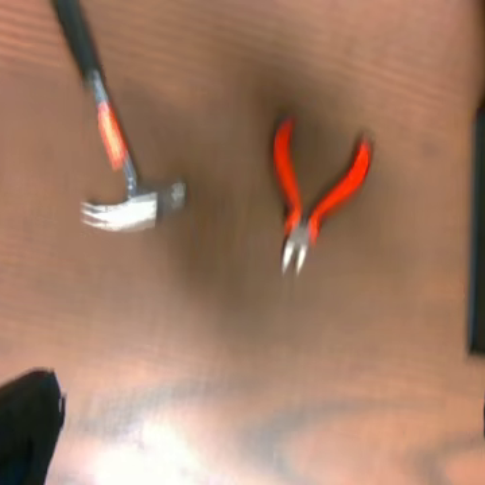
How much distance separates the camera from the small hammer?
28.1 centimetres

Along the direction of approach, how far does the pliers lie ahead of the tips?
20.6 centimetres

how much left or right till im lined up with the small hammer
Left 9.2 centimetres

